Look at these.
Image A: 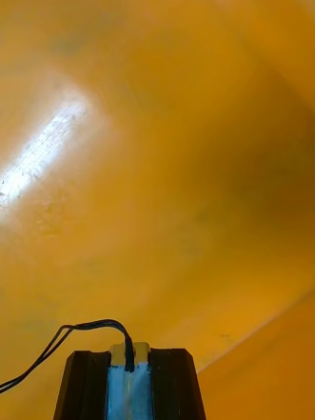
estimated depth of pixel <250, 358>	20.1 cm
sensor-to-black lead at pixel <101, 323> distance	21.2 cm
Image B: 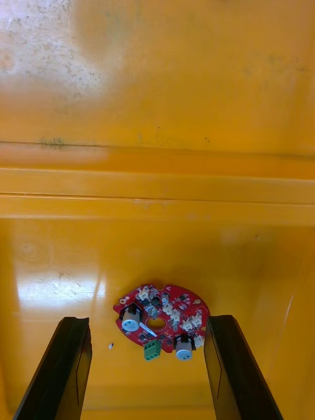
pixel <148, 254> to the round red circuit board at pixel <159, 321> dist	7.5 cm
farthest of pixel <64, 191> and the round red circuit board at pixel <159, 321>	the round red circuit board at pixel <159, 321>
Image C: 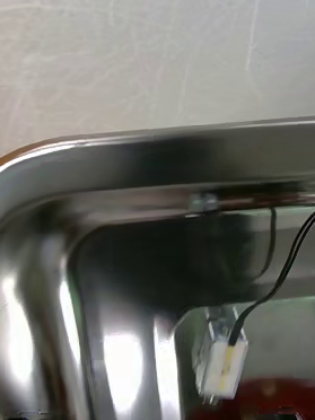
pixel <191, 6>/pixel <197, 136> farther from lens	pixel <191, 6>
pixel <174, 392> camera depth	14.5 cm
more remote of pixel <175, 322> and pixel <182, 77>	pixel <175, 322>
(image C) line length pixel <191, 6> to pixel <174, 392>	11.6 cm
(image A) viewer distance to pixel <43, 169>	17.9 cm
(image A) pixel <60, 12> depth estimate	15.3 cm
